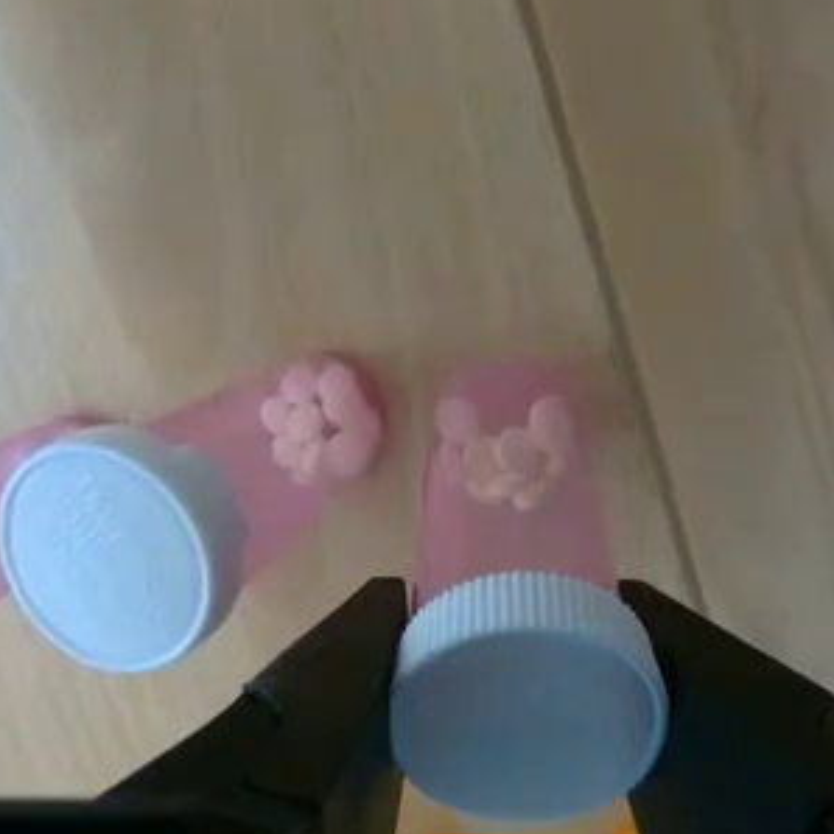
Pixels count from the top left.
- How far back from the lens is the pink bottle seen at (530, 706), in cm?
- It's 8.1 centimetres away.
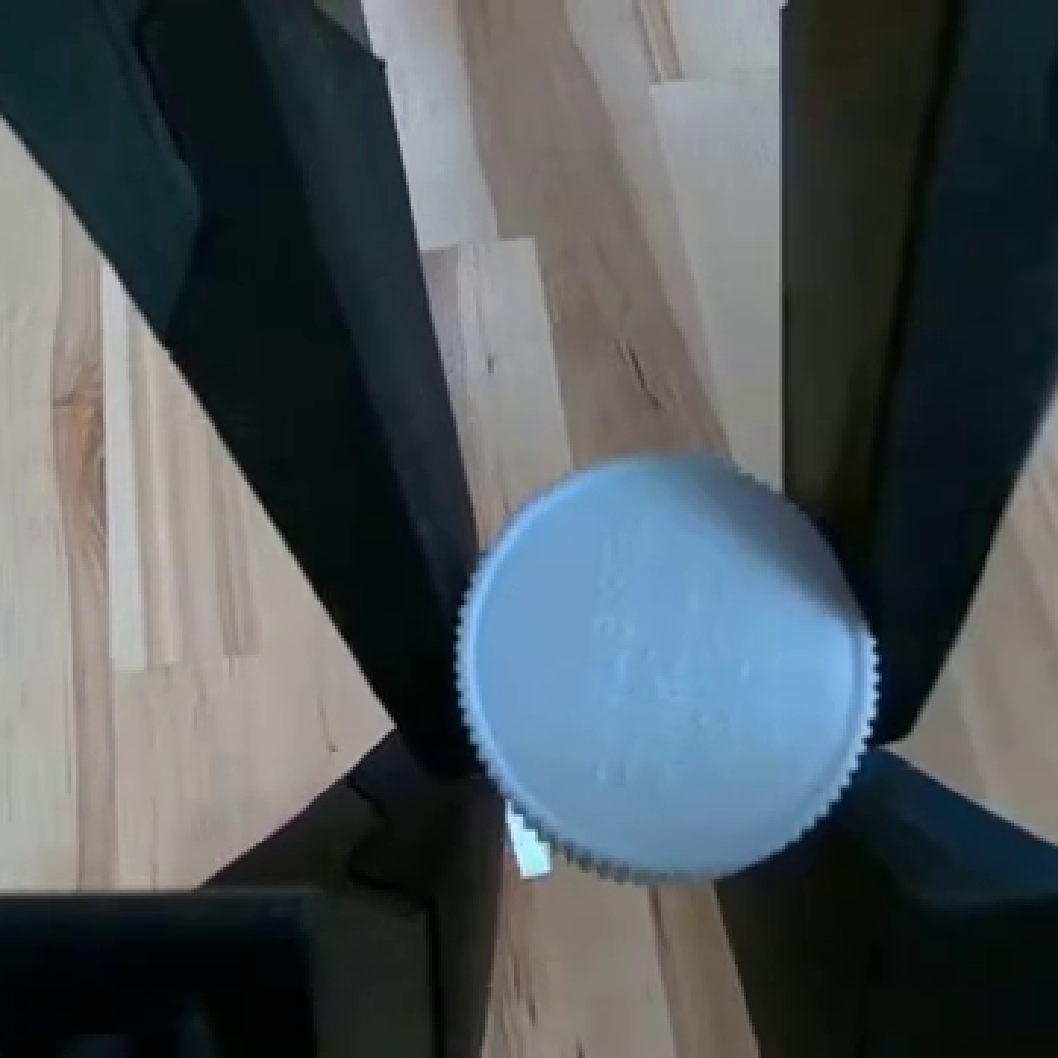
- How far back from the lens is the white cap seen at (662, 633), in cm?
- It's 6.0 centimetres away.
